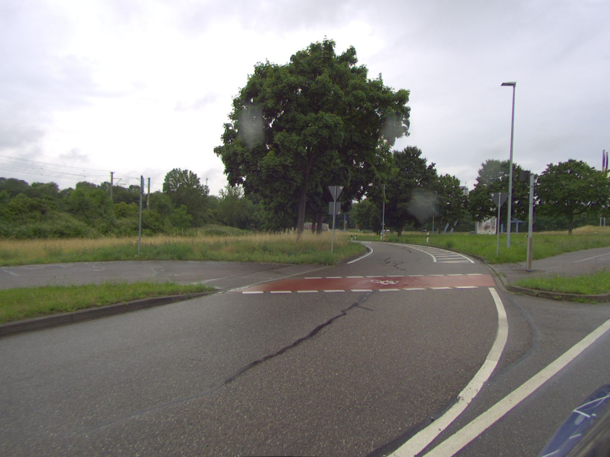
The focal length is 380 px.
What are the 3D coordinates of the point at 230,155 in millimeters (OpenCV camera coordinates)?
(-4184, -3918, 20737)

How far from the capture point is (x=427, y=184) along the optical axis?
6251 cm

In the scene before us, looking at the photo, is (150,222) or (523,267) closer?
(523,267)

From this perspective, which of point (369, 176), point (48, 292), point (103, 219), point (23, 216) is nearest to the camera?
point (48, 292)

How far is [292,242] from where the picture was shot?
837 inches

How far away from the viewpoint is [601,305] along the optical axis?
7508 mm

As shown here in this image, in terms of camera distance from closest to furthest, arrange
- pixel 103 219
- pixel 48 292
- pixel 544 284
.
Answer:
pixel 48 292, pixel 544 284, pixel 103 219

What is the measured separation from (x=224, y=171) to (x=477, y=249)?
15219 millimetres

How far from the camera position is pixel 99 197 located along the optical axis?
182 ft

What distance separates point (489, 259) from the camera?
57.8 ft

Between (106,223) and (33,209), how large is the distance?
27.8ft

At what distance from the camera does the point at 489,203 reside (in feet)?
224

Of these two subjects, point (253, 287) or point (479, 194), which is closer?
point (253, 287)

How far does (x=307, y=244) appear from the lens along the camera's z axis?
20142mm

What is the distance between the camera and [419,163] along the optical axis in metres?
62.7

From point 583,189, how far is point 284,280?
2713 inches

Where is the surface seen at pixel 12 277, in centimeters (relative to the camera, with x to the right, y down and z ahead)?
(-733, 118, 905)

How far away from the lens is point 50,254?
1366 cm

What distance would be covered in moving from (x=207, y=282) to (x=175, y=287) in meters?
1.83

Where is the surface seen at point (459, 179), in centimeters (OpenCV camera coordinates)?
(3068, -952, 7776)

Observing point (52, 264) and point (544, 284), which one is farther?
point (52, 264)

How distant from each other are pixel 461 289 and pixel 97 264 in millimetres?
10642

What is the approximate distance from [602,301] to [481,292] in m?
2.17
